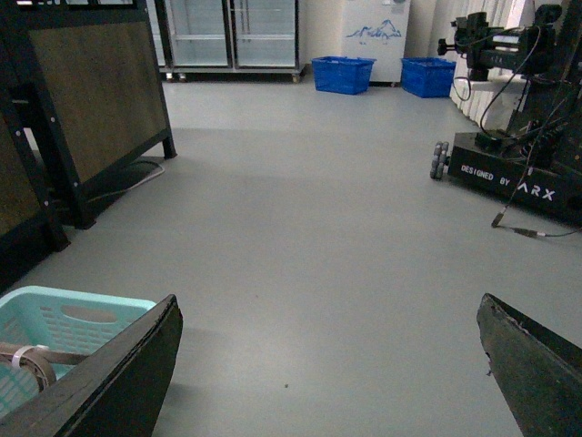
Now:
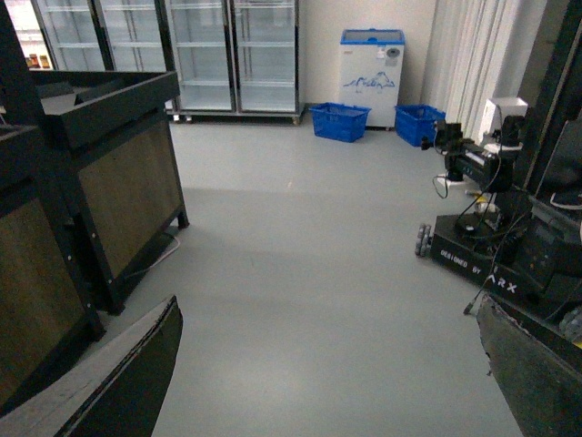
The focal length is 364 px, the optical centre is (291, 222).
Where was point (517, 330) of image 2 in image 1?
on the gripper
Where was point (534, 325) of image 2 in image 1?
on the gripper
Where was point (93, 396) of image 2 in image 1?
on the gripper
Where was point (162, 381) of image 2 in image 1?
on the gripper
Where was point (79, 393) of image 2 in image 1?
on the gripper
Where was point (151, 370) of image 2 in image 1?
on the gripper
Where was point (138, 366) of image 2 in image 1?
on the gripper
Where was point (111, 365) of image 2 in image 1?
on the gripper
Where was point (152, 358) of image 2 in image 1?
on the gripper
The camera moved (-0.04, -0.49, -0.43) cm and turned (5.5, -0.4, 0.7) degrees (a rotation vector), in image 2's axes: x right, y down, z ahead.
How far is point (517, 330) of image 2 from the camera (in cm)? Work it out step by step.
Same point in image 1: it moves with the camera, so can't triangulate
Depth by eye ≈ 8.3 cm
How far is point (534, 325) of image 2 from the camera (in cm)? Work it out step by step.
Same point in image 1: it moves with the camera, so can't triangulate
Depth by eye ≈ 8.3 cm
